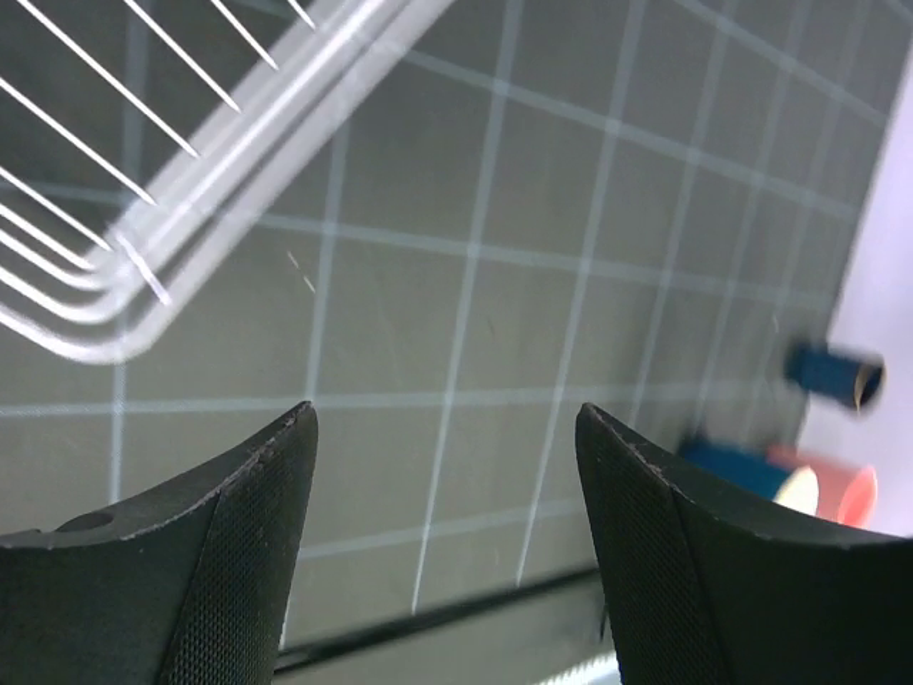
If you swept your eyes up from the bottom edge of the picture, which of the dark blue mug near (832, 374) or the pink cup would you come to first? Answer: the pink cup
To hold on to the dark blue mug for as long as possible while panning, which way should the camera go, right or left? Answer: right
